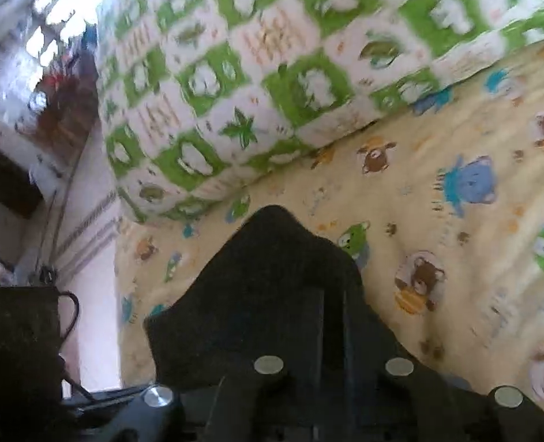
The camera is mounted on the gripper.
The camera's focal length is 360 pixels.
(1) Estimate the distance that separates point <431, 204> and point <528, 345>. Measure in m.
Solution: I'd say 0.093 m.
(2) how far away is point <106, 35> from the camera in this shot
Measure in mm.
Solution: I'd estimate 286 mm.
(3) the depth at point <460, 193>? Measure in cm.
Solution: The camera is 17.1 cm from point <460, 193>.
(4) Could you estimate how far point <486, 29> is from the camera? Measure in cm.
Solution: Close to 15.4 cm.
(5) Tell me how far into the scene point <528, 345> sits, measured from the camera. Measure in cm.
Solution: That's 12.0 cm.
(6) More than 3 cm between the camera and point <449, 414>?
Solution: yes
